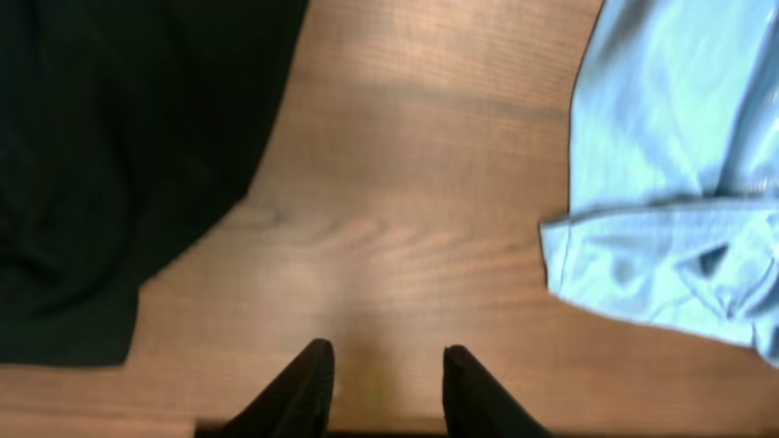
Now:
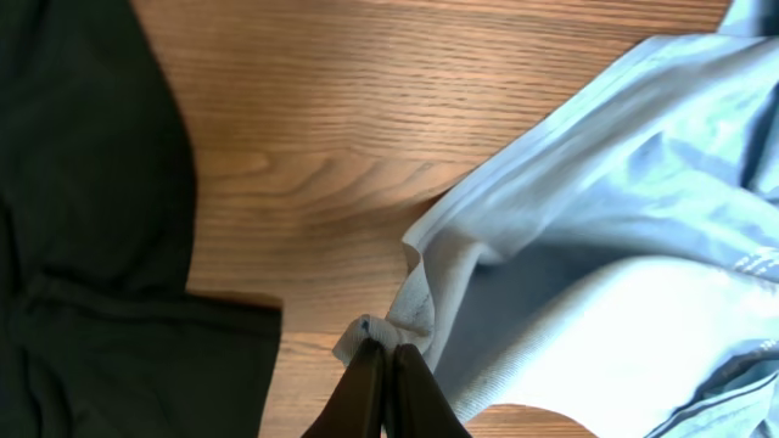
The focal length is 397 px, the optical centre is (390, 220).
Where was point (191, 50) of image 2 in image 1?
out of view
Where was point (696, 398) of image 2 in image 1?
out of view
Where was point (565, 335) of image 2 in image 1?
out of view
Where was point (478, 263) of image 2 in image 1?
out of view
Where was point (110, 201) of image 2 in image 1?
out of view
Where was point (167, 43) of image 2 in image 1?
out of view
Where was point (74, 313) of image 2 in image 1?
out of view
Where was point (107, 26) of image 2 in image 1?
out of view
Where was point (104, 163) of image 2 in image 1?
out of view
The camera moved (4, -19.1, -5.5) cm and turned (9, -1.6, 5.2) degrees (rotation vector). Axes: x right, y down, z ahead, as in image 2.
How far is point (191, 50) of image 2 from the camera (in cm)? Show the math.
Same point in image 1: out of view, so can't triangulate
Estimated depth ≈ 22.1 cm
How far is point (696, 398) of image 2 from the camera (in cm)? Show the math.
Same point in image 1: out of view, so can't triangulate
Estimated depth ≈ 29.9 cm
